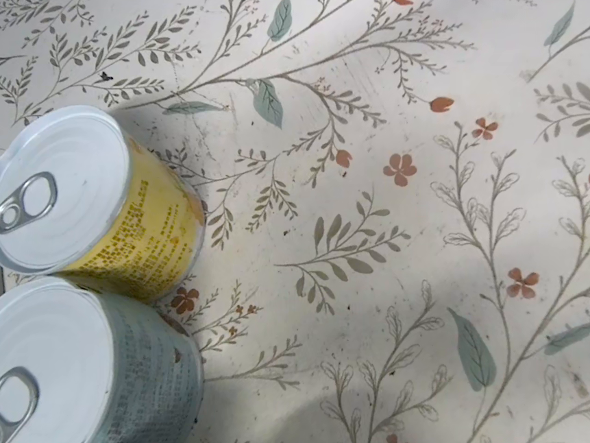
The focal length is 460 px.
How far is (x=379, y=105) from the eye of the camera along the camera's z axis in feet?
0.82

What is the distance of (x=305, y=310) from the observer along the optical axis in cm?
22.4

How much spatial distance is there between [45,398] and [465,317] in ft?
0.56

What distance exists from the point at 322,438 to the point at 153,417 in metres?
0.07

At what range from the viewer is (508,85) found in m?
0.23

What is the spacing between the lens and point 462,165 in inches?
8.70

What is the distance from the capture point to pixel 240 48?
29.8 cm

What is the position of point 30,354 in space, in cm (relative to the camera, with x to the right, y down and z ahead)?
(-10.1, 5.0, 19.2)

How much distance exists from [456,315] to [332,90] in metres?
0.14

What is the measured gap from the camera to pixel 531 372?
0.584 feet

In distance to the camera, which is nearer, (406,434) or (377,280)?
(406,434)

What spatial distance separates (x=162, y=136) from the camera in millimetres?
294

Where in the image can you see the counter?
[547, 226]

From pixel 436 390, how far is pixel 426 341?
0.02 metres

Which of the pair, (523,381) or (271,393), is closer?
(523,381)

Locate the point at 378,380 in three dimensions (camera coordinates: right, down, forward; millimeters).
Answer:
(38, 67, 199)

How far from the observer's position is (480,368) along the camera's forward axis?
7.32 inches

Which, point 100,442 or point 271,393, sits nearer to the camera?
point 100,442
